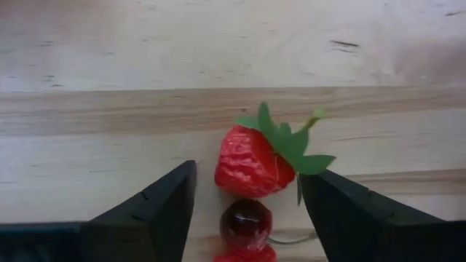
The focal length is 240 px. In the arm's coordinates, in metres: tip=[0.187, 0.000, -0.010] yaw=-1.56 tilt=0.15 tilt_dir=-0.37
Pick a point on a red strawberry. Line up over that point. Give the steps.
Red strawberry: pixel (253, 161)
Where the gripper would land: (254, 171)
Offset right in the picture ~ -0.003 m
Offset up in the picture ~ 0.011 m
Picture right, in the arm's axes = (cos(yaw), sin(yaw)) = (cos(-1.56), sin(-1.56)) = (0.011, -1.000)
Picture up, in the arm's axes = (-sin(yaw), cos(yaw)) = (1.000, 0.011)
Move = offset right * picture right + offset up * picture up = -0.003 * (0.011, -1.000) + 0.011 * (1.000, 0.011) = (0.011, 0.003) m
Goal = tip + move = (0.187, 0.000) + (0.011, 0.003) = (0.198, 0.003) m
Length of the move = sqrt(0.011**2 + 0.003**2) = 0.011 m
Lined up before the move (within 0.02 m)? 0.011 < 0.02, so yes
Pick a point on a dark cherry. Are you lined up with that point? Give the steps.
Dark cherry: pixel (246, 220)
Where the gripper would land: (254, 171)
Offset right in the picture ~ -0.004 m
Offset up in the picture ~ -0.018 m
Picture right, in the arm's axes = (cos(yaw), sin(yaw)) = (cos(-1.56), sin(-1.56)) = (0.011, -1.000)
Picture up, in the arm's axes = (-sin(yaw), cos(yaw)) = (1.000, 0.011)
Move = offset right * picture right + offset up * picture up = -0.004 * (0.011, -1.000) + (-0.018) * (1.000, 0.011) = (-0.018, 0.004) m
Goal = tip + move = (0.187, 0.000) + (-0.018, 0.004) = (0.169, 0.004) m
Length of the move = sqrt((-0.018)**2 + 0.004**2) = 0.018 m
Lined up (within 0.02 m)? 0.018 < 0.02, so yes
